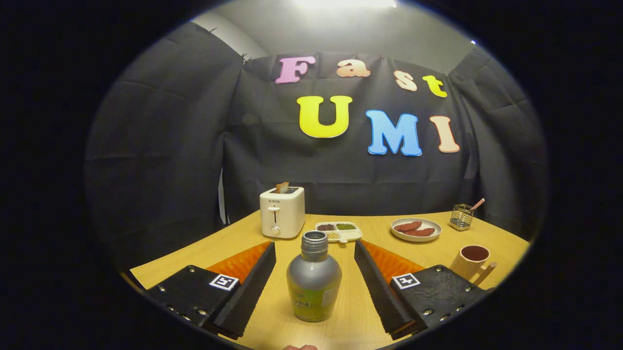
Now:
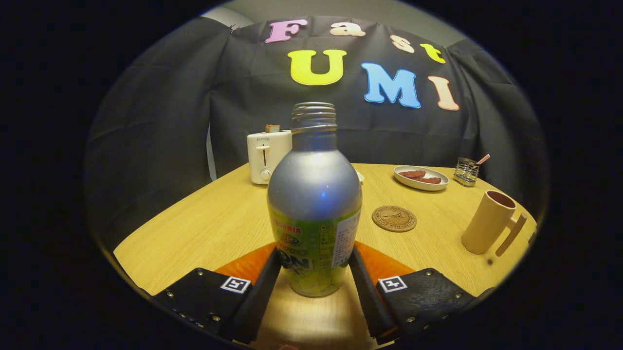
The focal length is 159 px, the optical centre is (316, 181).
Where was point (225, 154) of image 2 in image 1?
[236, 199]
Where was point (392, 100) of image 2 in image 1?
[394, 150]
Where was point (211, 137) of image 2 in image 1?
[223, 180]
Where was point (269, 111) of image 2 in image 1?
[280, 162]
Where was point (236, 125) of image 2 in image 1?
[248, 172]
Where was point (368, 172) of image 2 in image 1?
[368, 227]
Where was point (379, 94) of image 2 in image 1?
[382, 144]
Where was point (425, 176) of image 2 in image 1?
[420, 227]
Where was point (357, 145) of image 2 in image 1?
[361, 198]
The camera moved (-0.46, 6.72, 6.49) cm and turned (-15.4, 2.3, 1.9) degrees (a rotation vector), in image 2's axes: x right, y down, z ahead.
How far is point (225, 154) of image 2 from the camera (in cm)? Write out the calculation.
In image 1: (236, 199)
Lens distortion: too large to triangulate
Depth ≈ 73.4 cm
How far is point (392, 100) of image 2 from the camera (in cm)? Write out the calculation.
In image 1: (394, 150)
Lens distortion: too large to triangulate
Depth ≈ 63.1 cm
